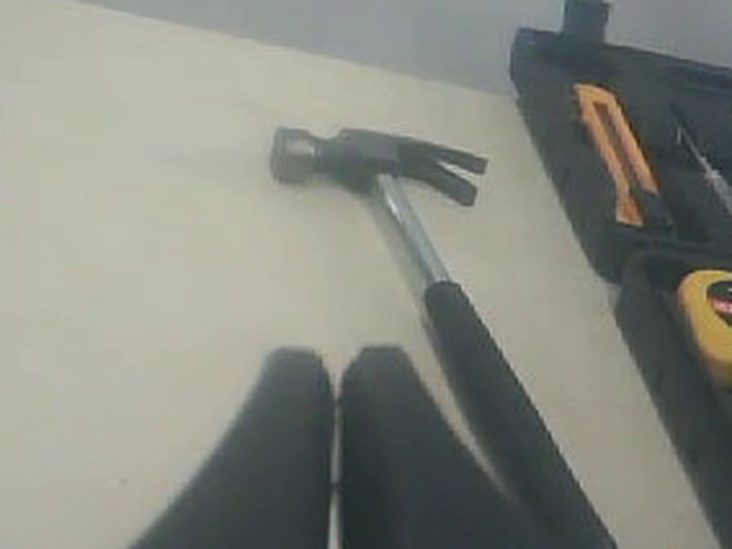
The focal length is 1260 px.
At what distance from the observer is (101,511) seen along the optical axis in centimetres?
35.7

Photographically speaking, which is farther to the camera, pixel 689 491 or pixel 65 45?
pixel 65 45

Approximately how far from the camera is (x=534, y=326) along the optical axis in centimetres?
48.4

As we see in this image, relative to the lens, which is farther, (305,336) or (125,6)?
(125,6)

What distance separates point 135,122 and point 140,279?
0.110 m

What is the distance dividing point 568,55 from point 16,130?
28.7cm

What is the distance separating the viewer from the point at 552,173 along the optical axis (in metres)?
0.582

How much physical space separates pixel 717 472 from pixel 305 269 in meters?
0.160

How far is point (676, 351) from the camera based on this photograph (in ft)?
1.479

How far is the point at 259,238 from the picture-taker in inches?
19.10

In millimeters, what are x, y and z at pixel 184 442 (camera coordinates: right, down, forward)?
(-54, 49, 385)

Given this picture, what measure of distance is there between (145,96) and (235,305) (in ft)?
0.476

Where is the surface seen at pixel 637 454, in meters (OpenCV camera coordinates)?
(0.090, 0.059, 0.435)

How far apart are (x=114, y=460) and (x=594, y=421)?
167 millimetres

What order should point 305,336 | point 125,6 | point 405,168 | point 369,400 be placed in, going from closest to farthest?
point 369,400 → point 305,336 → point 405,168 → point 125,6

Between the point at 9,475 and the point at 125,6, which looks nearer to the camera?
the point at 9,475

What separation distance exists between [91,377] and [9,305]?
1.64 inches

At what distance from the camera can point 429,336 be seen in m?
0.459

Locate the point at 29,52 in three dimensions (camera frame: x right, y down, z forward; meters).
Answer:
(-0.150, -0.098, 0.556)

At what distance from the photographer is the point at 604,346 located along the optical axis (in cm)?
48.4

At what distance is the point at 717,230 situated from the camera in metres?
0.526

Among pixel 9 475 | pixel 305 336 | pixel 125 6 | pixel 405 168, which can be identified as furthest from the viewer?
pixel 125 6

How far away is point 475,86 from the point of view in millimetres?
713
